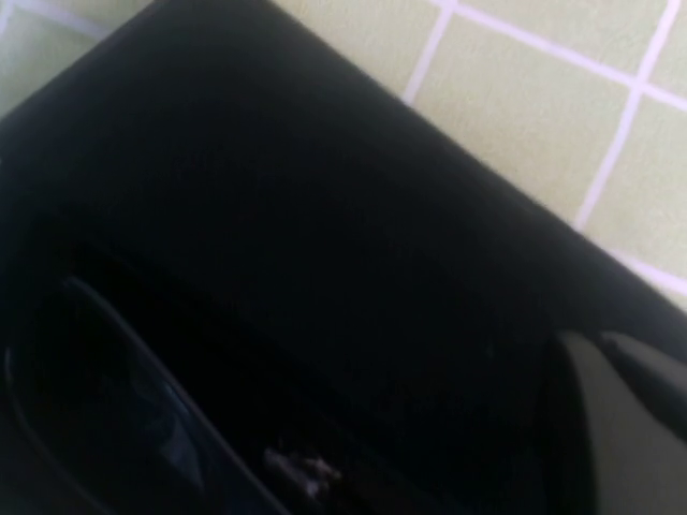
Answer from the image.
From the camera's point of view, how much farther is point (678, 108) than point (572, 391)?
0.054 meters
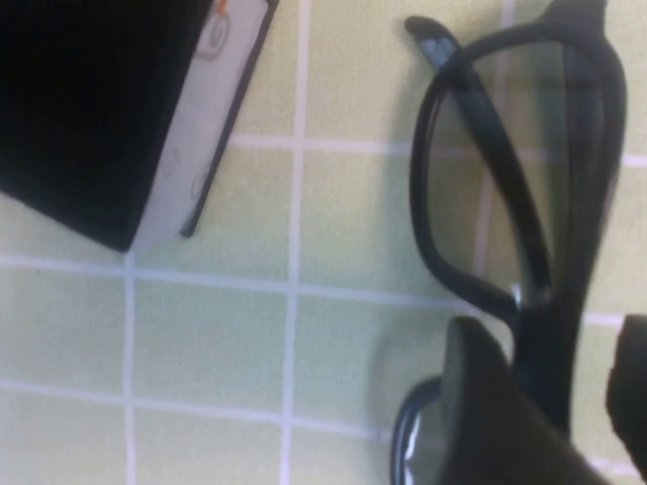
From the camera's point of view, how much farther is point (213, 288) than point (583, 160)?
0.029 meters
